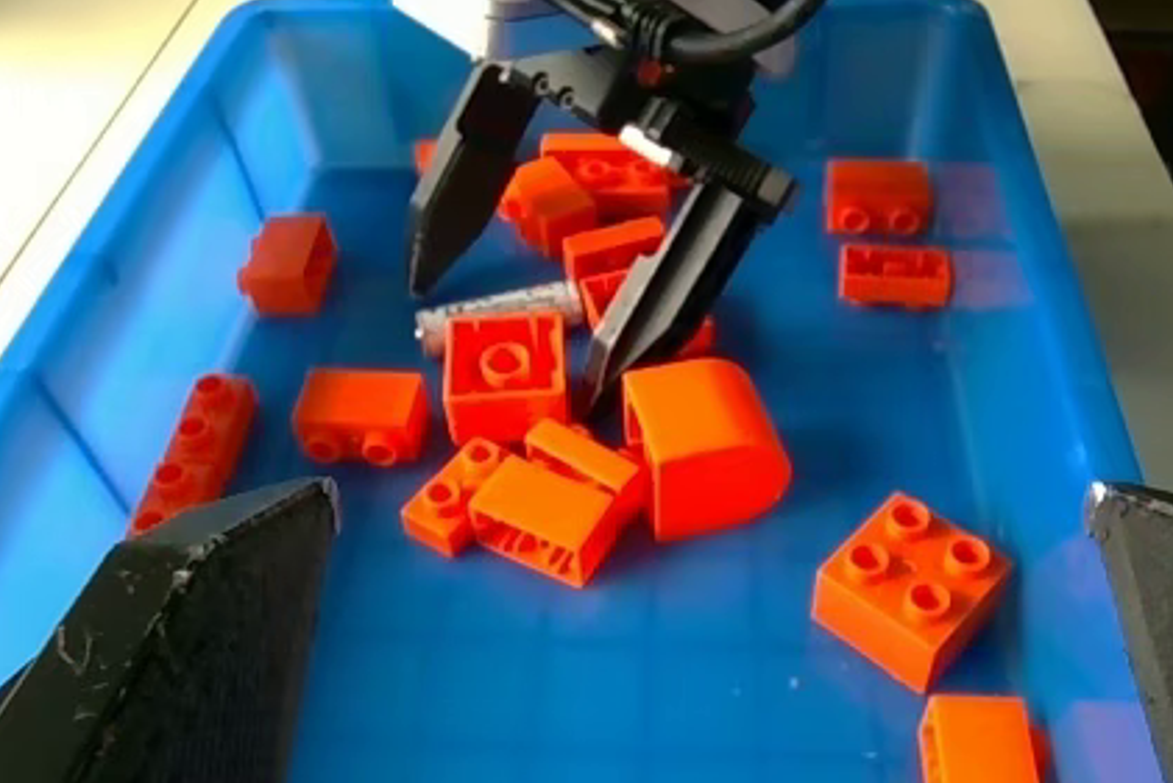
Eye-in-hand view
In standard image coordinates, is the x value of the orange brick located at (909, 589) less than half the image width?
no
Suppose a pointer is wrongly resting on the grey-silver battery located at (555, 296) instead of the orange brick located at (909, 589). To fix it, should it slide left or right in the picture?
right
